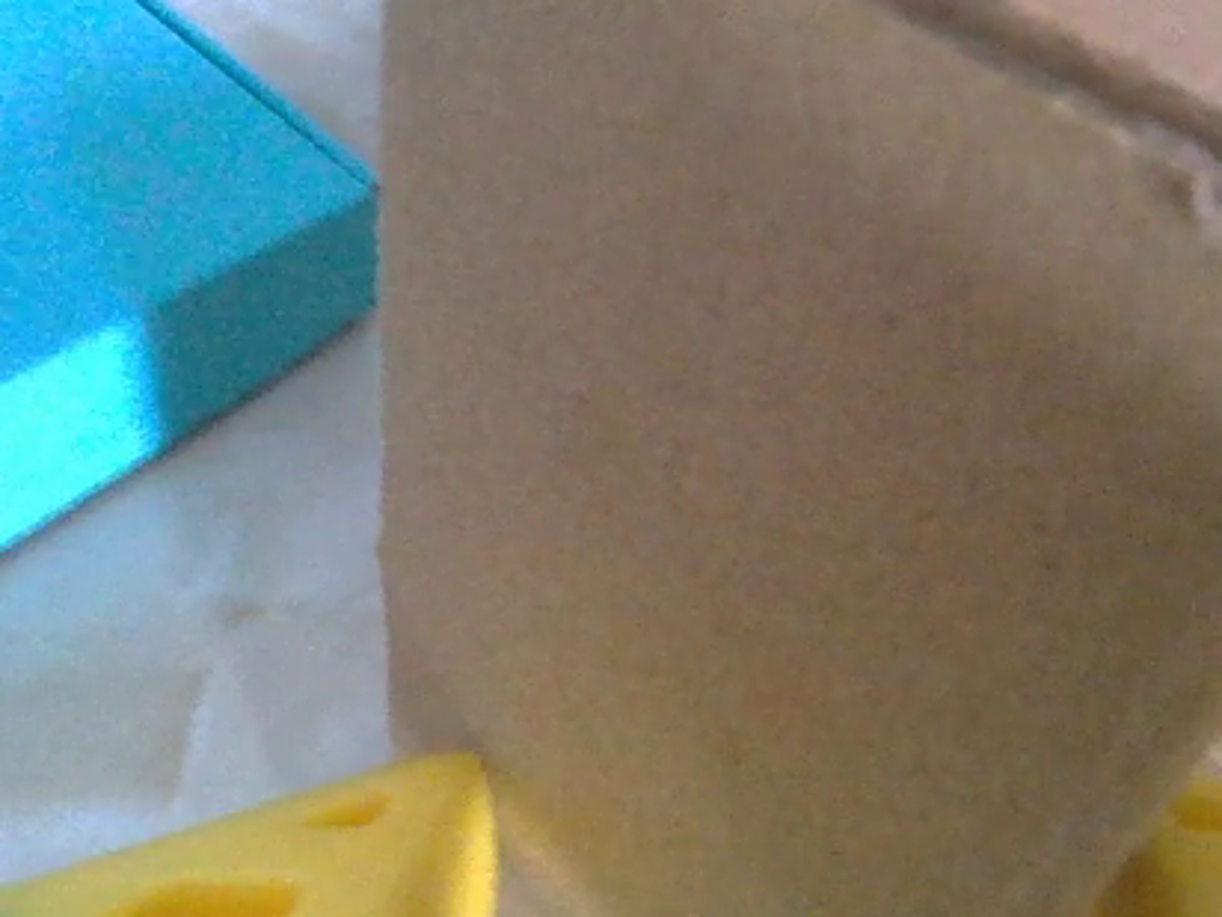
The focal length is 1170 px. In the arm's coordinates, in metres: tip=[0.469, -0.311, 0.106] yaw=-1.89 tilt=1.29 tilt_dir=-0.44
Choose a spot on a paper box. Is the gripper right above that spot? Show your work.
Paper box: pixel (923, 351)
Spot straight below the gripper: (773, 815)
Error right in the image ≈ -0.014 m, ignoring height (the point only appears right of the landing spot because of the viewpoint)
Error up in the image ≈ -0.002 m
Image right, in the arm's axes = (cos(yaw), sin(yaw)) = (cos(-1.89), sin(-1.89)) = (-0.314, -0.949)
Image up, in the arm's axes = (-sin(yaw), cos(yaw)) = (0.949, -0.314)
Move = error right × image right + error up × image up = -0.014 × (-0.314, -0.949) + (-0.002) × (0.949, -0.314) = (0.002, 0.014) m
New position = tip + move = (0.469, -0.311) + (0.002, 0.014) = (0.471, -0.297) m
Length of the move = √(0.002² + 0.014²) = 0.014 m
Lined up (within 0.02 m)? 0.014 < 0.02, so yes
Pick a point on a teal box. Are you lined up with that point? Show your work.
Teal box: pixel (93, 232)
Spot straight below the gripper: (773, 815)
Error right in the image ≈ -0.087 m
Error up in the image ≈ 0.095 m
Image right, in the arm's axes = (cos(yaw), sin(yaw)) = (cos(-1.89), sin(-1.89)) = (-0.314, -0.949)
Image up, in the arm's axes = (-sin(yaw), cos(yaw)) = (0.949, -0.314)
Move = error right × image right + error up × image up = -0.087 × (-0.314, -0.949) + 0.095 × (0.949, -0.314) = (0.117, 0.053) m
New position = tip + move = (0.469, -0.311) + (0.117, 0.053) = (0.586, -0.258) m
Length of the move = √(0.117² + 0.053²) = 0.128 m
Lined up (within 0.02 m)? 0.128 ≥ 0.02, so no
